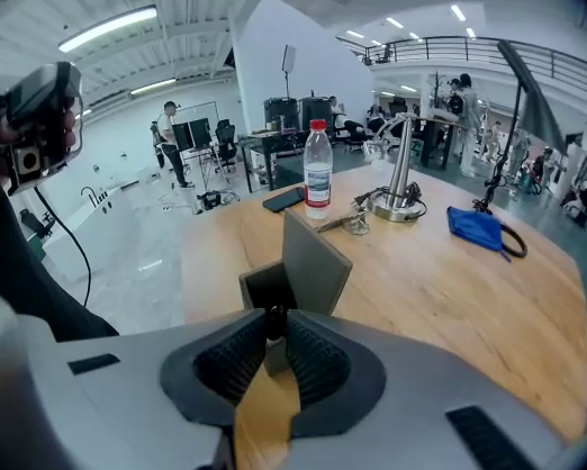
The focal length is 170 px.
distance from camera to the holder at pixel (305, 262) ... 14.0 centimetres
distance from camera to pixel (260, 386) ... 15.9 centimetres
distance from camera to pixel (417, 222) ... 38.8 centimetres
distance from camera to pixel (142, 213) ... 244.2 centimetres
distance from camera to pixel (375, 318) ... 21.9 centimetres
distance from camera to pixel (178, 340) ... 5.8 centimetres
